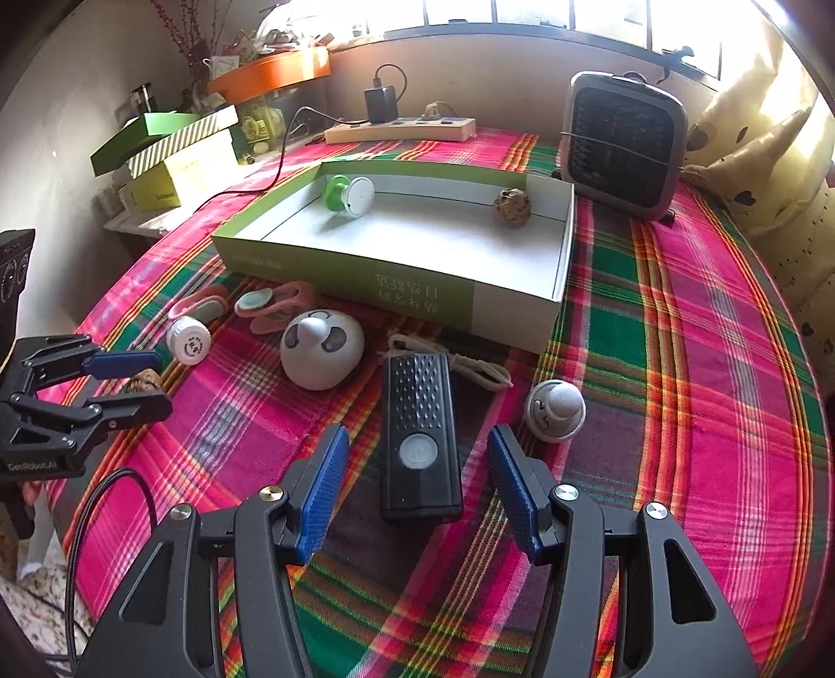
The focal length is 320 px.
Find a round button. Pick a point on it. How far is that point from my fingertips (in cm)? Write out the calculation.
Where the fingertips would meet: pixel (417, 438), depth ≈ 12.9 cm
Round button: pixel (418, 450), depth ≈ 10.5 cm
Ahead = object depth - fingertip depth = 10.5 - 12.9 = -2.4 cm
Right of the fingertips ≈ 0.0 cm
Down from the fingertips ≈ -0.3 cm
Distance = √(ahead² + right² + down²) = √((-2.4)² + 0.0² + (-0.3)²) = 2.4 cm
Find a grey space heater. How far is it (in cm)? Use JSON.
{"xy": [624, 130], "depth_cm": 18.1}
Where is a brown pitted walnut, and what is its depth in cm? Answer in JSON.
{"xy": [511, 205], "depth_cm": 20.4}
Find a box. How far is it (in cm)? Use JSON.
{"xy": [430, 253], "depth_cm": 21.0}
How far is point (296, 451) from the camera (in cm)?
13.1
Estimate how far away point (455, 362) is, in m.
0.140
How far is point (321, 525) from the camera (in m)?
0.077
